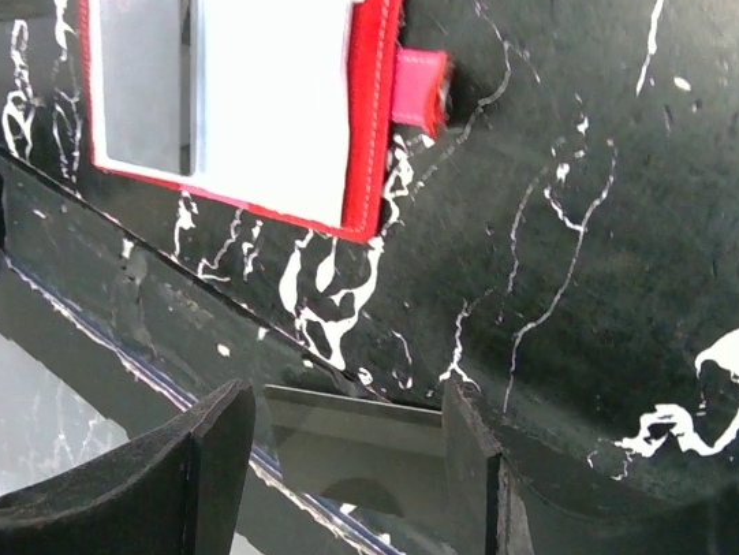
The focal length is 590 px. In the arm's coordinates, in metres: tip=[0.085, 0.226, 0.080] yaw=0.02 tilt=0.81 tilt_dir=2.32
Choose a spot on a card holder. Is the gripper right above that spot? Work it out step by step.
Card holder: at (372, 47)
Spot straight below the gripper: (462, 326)
Error right in the image ≈ -0.028 m
Error up in the image ≈ 0.088 m
Image right, in the arm's axes = (cos(yaw), sin(yaw)) = (cos(0.02), sin(0.02)) = (1.000, 0.020)
Image up, in the arm's axes = (-sin(yaw), cos(yaw)) = (-0.020, 1.000)
Move = error right × image right + error up × image up = -0.028 × (1.000, 0.020) + 0.088 × (-0.020, 1.000) = (-0.030, 0.087) m
Goal = tip + move = (0.085, 0.226) + (-0.030, 0.087) = (0.055, 0.313) m
Distance to move = √((-0.030)² + 0.087²) = 0.092 m
Lined up (within 0.02 m)? 0.092 ≥ 0.02, so no
